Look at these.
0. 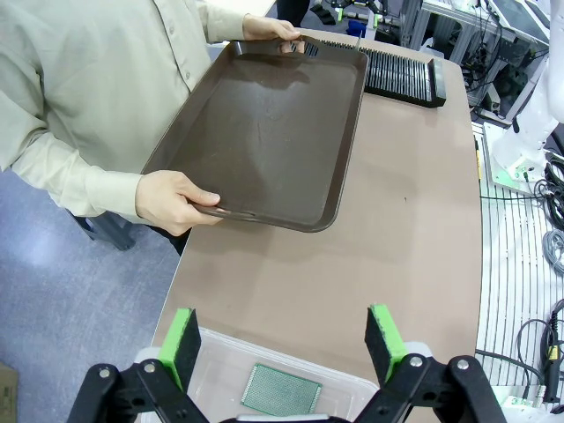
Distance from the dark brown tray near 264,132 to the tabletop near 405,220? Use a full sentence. As the crow flies, the tabletop near 405,220 to the dark brown tray near 264,132 is 332mm.
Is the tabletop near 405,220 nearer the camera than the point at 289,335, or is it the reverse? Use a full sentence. In the depth comparison of the tabletop near 405,220 and the point at 289,335, the closer one is the point at 289,335.
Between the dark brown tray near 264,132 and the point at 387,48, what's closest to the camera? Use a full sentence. Of the two, the dark brown tray near 264,132 and the point at 387,48, the one nearest the camera is the dark brown tray near 264,132.
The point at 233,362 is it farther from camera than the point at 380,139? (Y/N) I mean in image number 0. N
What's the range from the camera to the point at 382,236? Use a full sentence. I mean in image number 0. The estimated depth of the point at 382,236 from the camera is 601mm.
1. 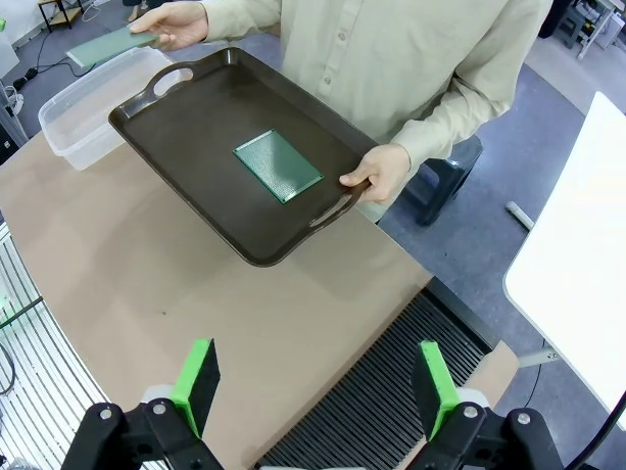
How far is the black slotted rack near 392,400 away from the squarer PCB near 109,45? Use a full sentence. Measured in 3D, the distance from the black slotted rack near 392,400 to the squarer PCB near 109,45 is 711mm.
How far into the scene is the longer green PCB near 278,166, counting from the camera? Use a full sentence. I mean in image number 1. The estimated depth of the longer green PCB near 278,166 from the camera is 552mm.
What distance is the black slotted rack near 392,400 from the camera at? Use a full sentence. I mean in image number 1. The depth at the black slotted rack near 392,400 is 572mm.
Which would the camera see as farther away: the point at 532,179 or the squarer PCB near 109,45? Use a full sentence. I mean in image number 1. From the camera's viewpoint, the farther of the point at 532,179 and the squarer PCB near 109,45 is the point at 532,179.
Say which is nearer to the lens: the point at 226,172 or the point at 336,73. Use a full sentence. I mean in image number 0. Between the point at 226,172 and the point at 336,73, the one that comes first in depth is the point at 226,172.
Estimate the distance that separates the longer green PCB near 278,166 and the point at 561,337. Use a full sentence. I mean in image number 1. As the crow flies, the longer green PCB near 278,166 to the point at 561,337 is 688mm.
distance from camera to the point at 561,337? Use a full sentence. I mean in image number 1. The z-distance from the camera to the point at 561,337 is 651mm.
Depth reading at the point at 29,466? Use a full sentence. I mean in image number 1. The distance between the lens and the point at 29,466 is 537mm.
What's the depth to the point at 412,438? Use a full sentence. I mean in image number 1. The photo places the point at 412,438 at a depth of 547mm.
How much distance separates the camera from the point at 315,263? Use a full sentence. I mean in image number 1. Relative to the camera, the point at 315,263 sits at a depth of 679mm.
